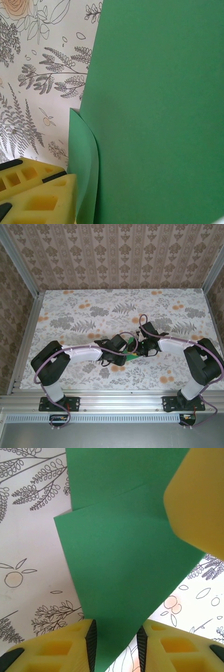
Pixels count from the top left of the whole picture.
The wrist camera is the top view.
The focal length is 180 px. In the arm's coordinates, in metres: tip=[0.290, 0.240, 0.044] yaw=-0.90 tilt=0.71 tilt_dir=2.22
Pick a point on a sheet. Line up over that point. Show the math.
Sheet: pixel (158, 116)
Where the gripper would land: (114, 156)
Error right in the image ≈ 0.021 m
Error up in the image ≈ 0.033 m
Image right, in the arm's axes = (cos(yaw), sin(yaw)) = (cos(-0.90), sin(-0.90)) = (0.622, -0.783)
Image up, in the arm's axes = (-sin(yaw), cos(yaw)) = (0.783, 0.622)
Move = error right × image right + error up × image up = 0.021 × (0.622, -0.783) + 0.033 × (0.783, 0.622) = (0.039, 0.004) m
Goal = tip + move = (0.290, 0.240) + (0.039, 0.004) = (0.329, 0.244) m
Length of the move = √(0.039² + 0.004²) = 0.039 m
Lined up before moving (within 0.02 m)? 0.039 ≥ 0.02, so no
